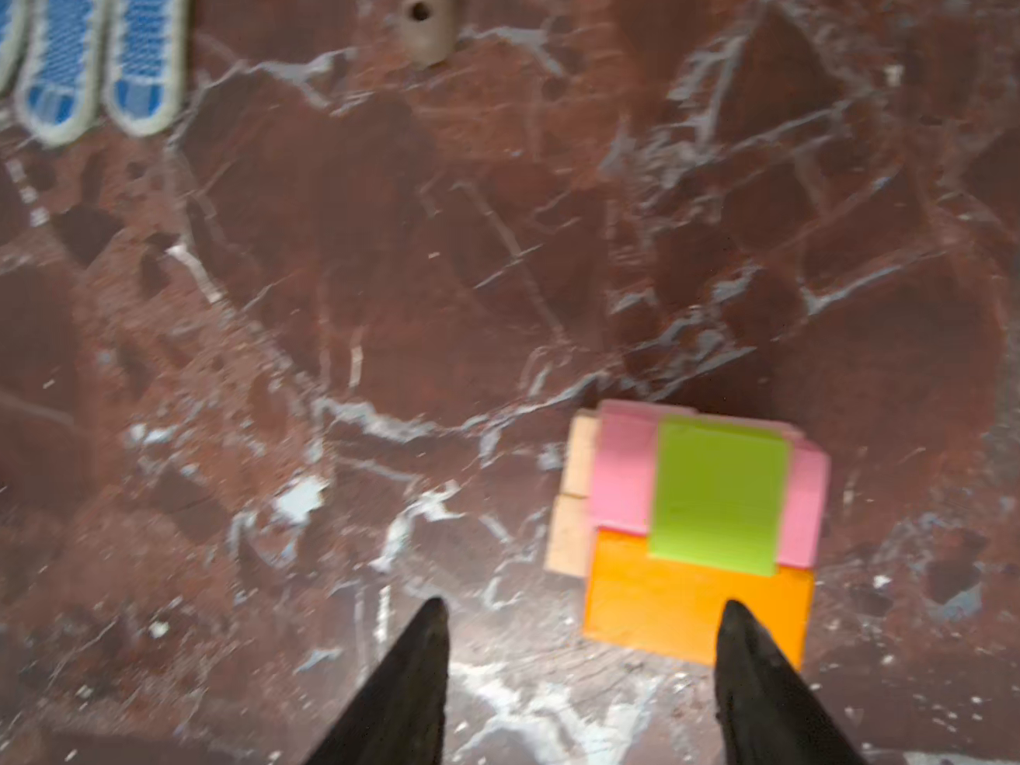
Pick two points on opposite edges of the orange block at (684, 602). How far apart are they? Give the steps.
True span ≈ 5.8 cm
Endpoints: (588, 583), (806, 627)
Apparent span = sqrt((806 - 588)^2 + (627 - 583)^2) = 222 px
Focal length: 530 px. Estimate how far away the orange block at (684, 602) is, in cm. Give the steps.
Depth = focal length * true span / apparent span = 530 * 5.8 / 222 = 13.8 cm
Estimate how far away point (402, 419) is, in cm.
19.4
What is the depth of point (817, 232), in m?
0.177
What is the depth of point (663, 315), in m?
0.183
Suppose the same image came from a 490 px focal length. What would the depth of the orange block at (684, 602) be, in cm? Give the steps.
Depth = focal length * true span / apparent span = 490 * 5.8 / 222 = 12.8 cm
